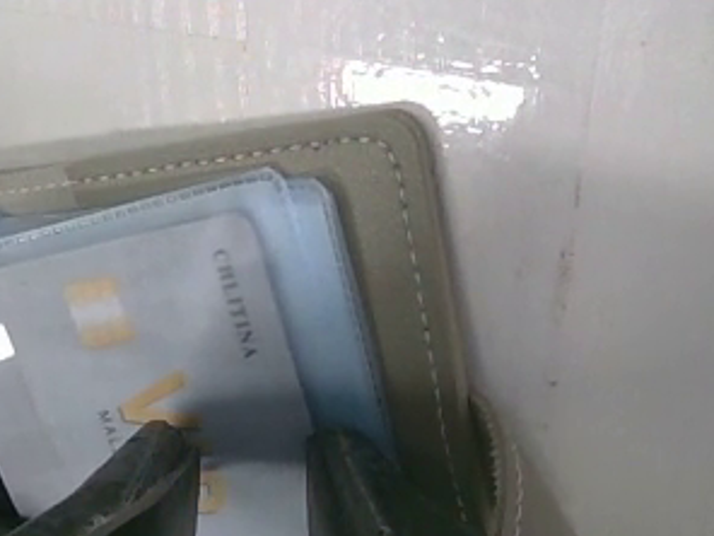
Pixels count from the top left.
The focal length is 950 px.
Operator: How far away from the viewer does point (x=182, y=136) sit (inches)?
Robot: 5.7 in
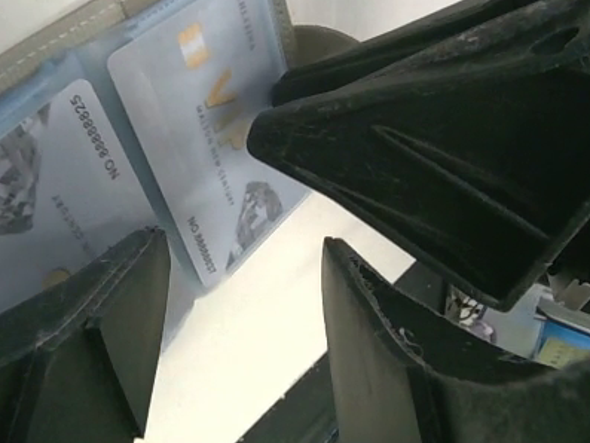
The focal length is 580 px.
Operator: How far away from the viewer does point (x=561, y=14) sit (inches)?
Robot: 5.0 in
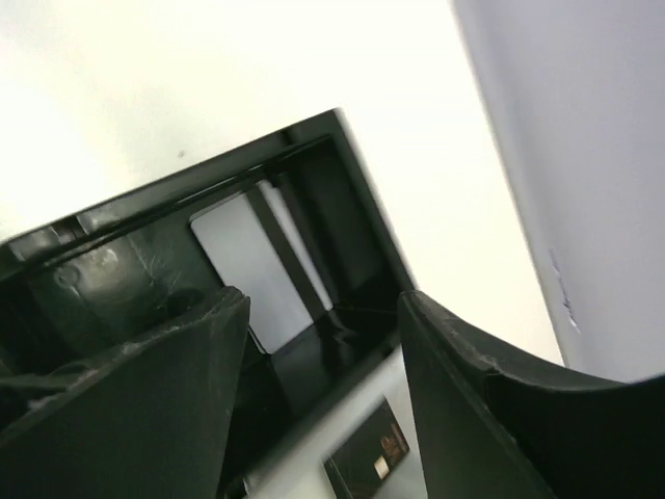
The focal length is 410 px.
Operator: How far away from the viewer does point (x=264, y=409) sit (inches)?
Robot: 7.4 in
